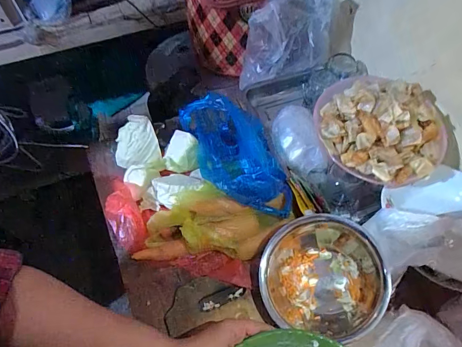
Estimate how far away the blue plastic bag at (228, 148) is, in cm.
60.3
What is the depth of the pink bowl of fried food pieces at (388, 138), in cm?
54.8
